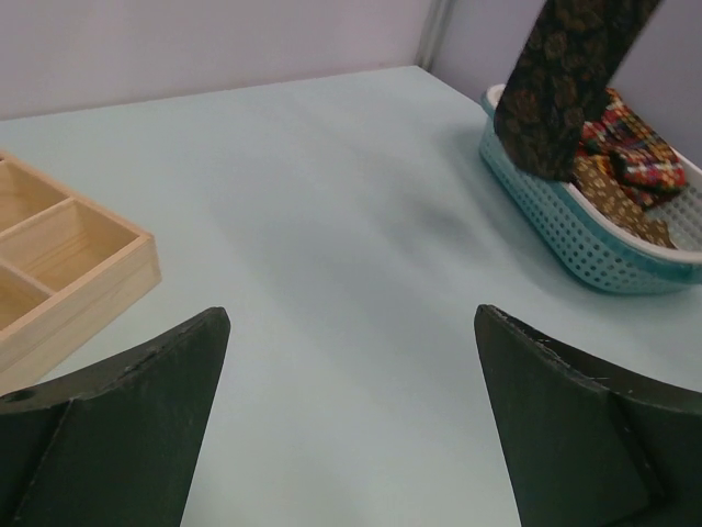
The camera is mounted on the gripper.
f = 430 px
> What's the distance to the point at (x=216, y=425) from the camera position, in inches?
11.6 in
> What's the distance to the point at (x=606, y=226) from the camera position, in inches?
16.0 in
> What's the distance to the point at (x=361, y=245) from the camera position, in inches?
17.7 in
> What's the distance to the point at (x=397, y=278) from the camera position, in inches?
16.9 in
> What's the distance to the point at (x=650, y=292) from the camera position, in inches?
18.5 in
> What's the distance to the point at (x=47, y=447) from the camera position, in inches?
2.5 in
